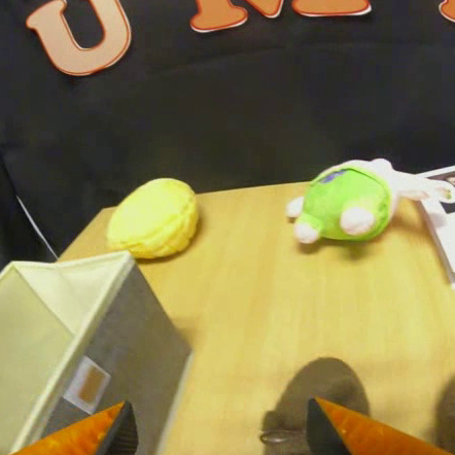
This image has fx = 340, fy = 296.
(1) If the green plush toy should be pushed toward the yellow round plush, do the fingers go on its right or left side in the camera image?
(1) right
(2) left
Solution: 1
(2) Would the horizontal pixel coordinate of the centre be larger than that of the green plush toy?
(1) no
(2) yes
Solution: 1
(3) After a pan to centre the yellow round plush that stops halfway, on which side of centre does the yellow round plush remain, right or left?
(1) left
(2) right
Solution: 1
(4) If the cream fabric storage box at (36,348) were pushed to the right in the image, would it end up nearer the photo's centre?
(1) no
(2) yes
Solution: 2
